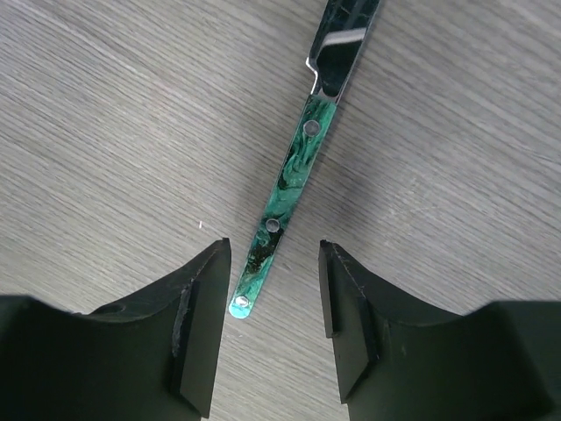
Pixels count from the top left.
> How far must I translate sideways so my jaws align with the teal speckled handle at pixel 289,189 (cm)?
right: 0.6 centimetres
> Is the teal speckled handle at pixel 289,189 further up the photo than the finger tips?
yes
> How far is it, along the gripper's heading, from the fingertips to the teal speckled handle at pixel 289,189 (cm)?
1.9 centimetres
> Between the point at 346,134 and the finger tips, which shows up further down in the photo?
the finger tips
